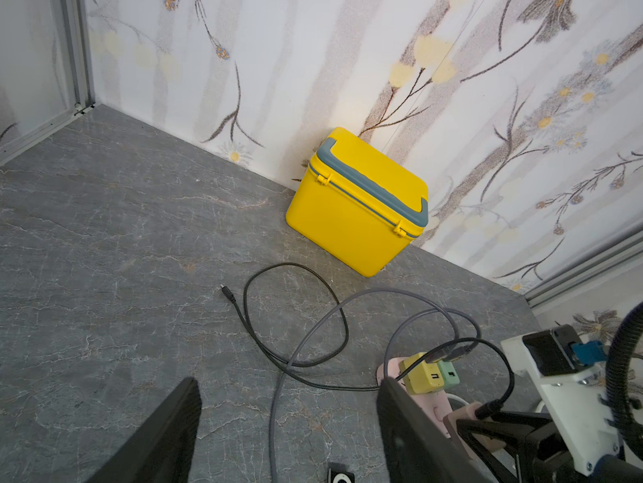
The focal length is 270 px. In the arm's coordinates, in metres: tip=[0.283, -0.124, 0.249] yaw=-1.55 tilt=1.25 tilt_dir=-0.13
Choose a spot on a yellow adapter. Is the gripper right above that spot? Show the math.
Yellow adapter: pixel (424, 378)
Where the gripper would land: (182, 464)
Error right in the image ≈ 0.270 m
Error up in the image ≈ 0.085 m
Image right, in the arm's axes = (cos(yaw), sin(yaw)) = (cos(-1.55), sin(-1.55)) = (0.021, -1.000)
Image up, in the arm's axes = (-sin(yaw), cos(yaw)) = (1.000, 0.021)
Move = error right × image right + error up × image up = 0.270 × (0.021, -1.000) + 0.085 × (1.000, 0.021) = (0.091, -0.268) m
New position = tip + move = (0.283, -0.124) + (0.091, -0.268) = (0.374, -0.392) m
Length of the move = √(0.091² + (-0.268)²) = 0.283 m
Lined up (within 0.02 m)? 0.283 ≥ 0.02, so no
